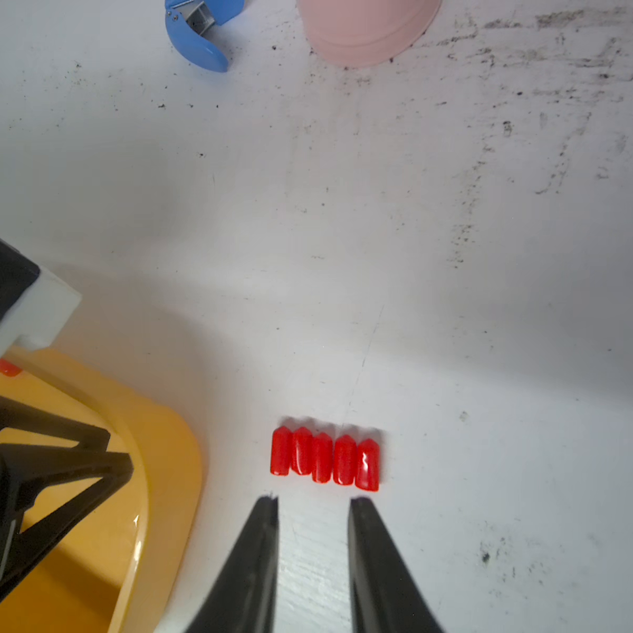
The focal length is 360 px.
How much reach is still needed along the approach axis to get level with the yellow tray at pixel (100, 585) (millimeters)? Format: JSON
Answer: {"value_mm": 70}
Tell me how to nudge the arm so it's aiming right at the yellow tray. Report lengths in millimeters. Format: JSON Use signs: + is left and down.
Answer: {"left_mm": 135, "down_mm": 164}
